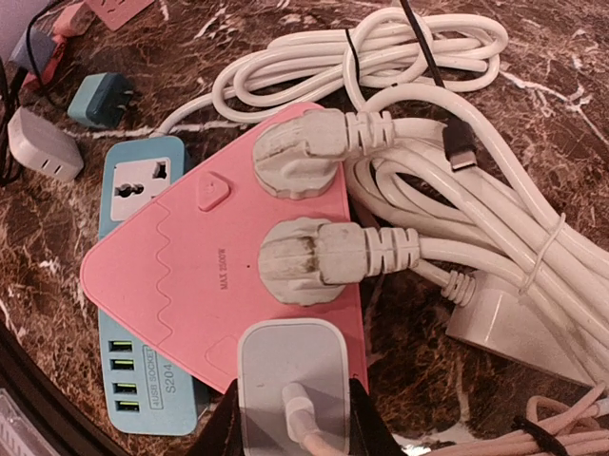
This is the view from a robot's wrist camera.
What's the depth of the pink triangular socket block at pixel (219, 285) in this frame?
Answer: Roughly 4.6 in
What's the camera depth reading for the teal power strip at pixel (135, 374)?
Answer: Roughly 5.0 in
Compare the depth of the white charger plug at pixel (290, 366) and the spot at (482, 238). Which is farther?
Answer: The spot at (482, 238)
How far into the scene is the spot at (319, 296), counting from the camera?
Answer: Roughly 4.3 in
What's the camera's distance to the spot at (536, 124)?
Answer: Roughly 6.2 in
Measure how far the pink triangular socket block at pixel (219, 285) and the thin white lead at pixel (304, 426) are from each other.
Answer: Roughly 2.7 in
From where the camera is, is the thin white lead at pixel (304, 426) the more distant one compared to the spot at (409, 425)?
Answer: Nope
